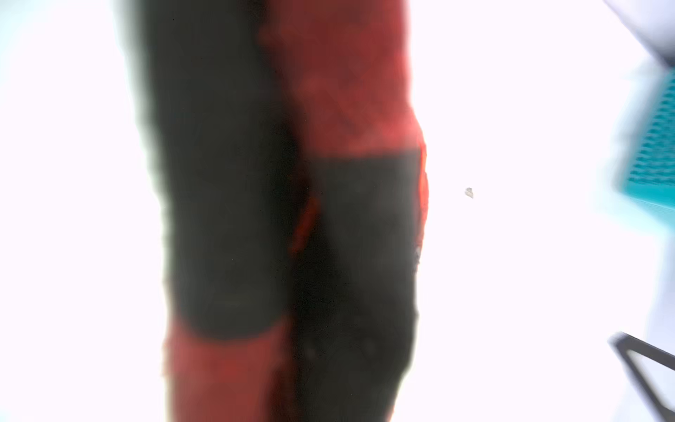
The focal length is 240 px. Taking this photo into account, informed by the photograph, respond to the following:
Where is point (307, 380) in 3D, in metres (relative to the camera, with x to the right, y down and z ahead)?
(-0.007, 0.042, 0.062)

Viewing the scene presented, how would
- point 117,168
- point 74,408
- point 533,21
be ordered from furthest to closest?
point 533,21
point 74,408
point 117,168

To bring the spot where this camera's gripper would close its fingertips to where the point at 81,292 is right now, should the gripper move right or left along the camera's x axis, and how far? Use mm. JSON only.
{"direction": "left", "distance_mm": 208}

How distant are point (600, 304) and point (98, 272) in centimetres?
72.5

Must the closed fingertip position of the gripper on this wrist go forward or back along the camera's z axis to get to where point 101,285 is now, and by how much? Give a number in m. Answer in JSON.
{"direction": "forward", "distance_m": 0.105}

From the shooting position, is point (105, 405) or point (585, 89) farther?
point (585, 89)

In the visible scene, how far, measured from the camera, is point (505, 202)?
31.5 cm

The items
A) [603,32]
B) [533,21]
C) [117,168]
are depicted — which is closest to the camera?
[117,168]

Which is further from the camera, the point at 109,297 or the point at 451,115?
the point at 451,115

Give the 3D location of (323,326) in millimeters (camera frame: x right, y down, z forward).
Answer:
(-2, 29, 61)

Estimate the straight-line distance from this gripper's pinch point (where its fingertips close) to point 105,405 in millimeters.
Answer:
268

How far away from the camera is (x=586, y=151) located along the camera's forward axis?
1.126 ft

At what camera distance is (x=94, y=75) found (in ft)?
0.573

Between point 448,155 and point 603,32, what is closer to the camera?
point 448,155

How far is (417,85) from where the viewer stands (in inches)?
9.82

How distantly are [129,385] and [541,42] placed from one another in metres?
0.561

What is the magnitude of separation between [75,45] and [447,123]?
32.9cm

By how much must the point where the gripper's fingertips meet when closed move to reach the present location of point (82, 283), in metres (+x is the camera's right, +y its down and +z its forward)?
(-0.206, 0.007, 0.101)

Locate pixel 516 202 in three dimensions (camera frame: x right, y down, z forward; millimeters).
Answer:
(250, -8, 321)

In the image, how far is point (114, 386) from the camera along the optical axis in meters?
0.216

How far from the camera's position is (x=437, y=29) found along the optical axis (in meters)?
0.245

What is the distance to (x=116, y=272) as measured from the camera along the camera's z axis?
0.201 metres

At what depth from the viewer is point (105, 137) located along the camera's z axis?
18.3 centimetres

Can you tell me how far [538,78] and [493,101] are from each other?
0.074 metres

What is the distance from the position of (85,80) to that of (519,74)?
1.398 ft

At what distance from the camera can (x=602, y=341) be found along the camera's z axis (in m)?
0.452

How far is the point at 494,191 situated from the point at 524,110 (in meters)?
0.100
